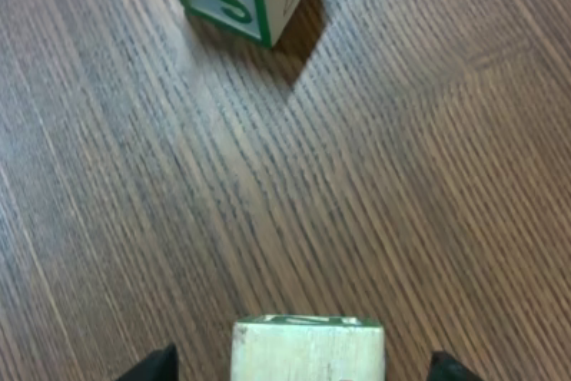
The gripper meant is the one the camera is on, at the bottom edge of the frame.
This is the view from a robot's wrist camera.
Is the gap between the fingertips and the pale cube @ (308, 371) smaller than 0.02 m?
Options: Yes | No
Yes
